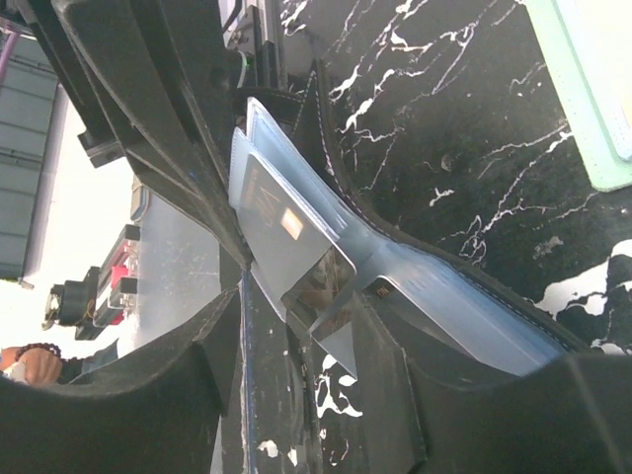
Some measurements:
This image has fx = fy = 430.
Which of pixel (286, 449) and pixel (35, 95) is at the greater distance from the camera? Tell me briefly.
Between pixel (286, 449) and pixel (35, 95), the one lying at greater depth is pixel (35, 95).
How far into the scene is pixel (592, 341), counting from the camera? A rough figure will do. Tell me briefly.
From the viewpoint of this photo, pixel (592, 341) is 0.16 metres away.
which of pixel (60, 128) and pixel (263, 427) does the camera see from farther away
Tell me briefly.
Of the pair pixel (60, 128) and pixel (263, 427), the one farther out is pixel (60, 128).
What depth does the camera see pixel (263, 287) at? A rough figure will do. Tell me briefly.
Pixel (263, 287) has a depth from the camera of 0.19 metres.
dist pixel (263, 287) to pixel (286, 449)? A rough figure will do. Tell me briefly.
As the crow flies, pixel (263, 287) to pixel (286, 449) is 0.18 metres.
What's the depth to pixel (384, 359)? A rough figure will do. Tell me briefly.
From the viewpoint of this photo, pixel (384, 359) is 0.09 metres away.
